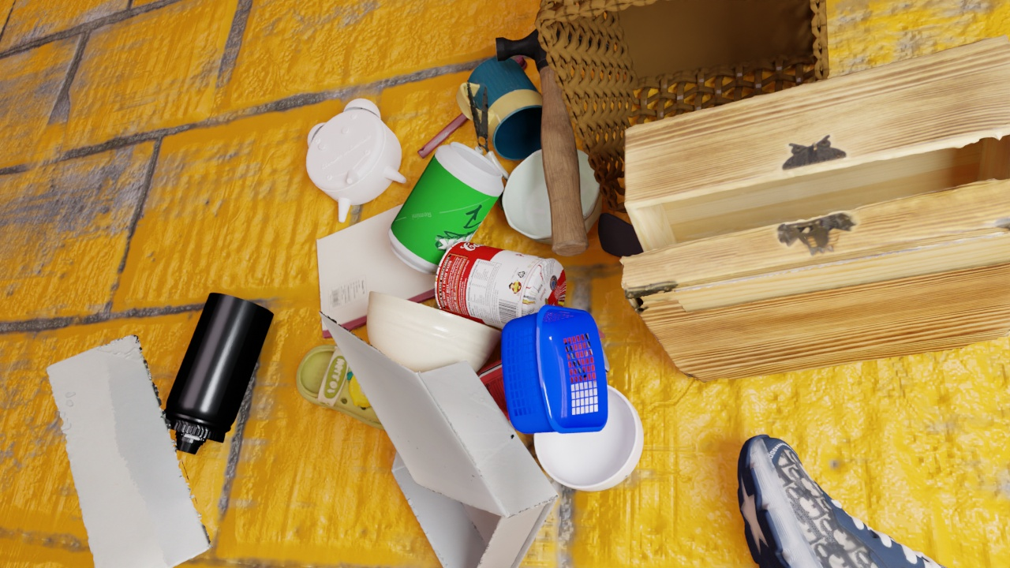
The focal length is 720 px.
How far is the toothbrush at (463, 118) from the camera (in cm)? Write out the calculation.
Edges: (417, 153), (524, 57)
True span across the line of sight ≈ 19.2 cm
Span in pixels = sqrt((524 - 417)^2 + (153 - 57)^2) = 144 px
Distance from the camera = focal length * true span / span in pixels = 720 * 19.2 / 144 = 96.0 cm
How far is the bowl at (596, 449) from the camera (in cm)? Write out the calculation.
Edges: (546, 473), (638, 413)
True span across the line of sight ≈ 10.8 cm
Span in pixels = sqrt((638 - 546)^2 + (473 - 413)^2) = 110 px
Distance from the camera = focal length * true span / span in pixels = 720 * 10.8 / 110 = 70.7 cm
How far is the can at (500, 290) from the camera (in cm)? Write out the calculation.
Edges: (436, 275), (563, 301)
True span across the line of sight ≈ 14.2 cm
Span in pixels = sqrt((563 - 436)^2 + (301 - 275)^2) = 130 px
Distance from the camera = focal length * true span / span in pixels = 720 * 14.2 / 130 = 78.6 cm
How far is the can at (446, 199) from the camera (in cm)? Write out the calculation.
Edges: (481, 151), (410, 266)
True span across the line of sight ≈ 15.6 cm
Span in pixels = sqrt((481 - 410)^2 + (266 - 151)^2) = 135 px
Distance from the camera = focal length * true span / span in pixels = 720 * 15.6 / 135 = 83.2 cm
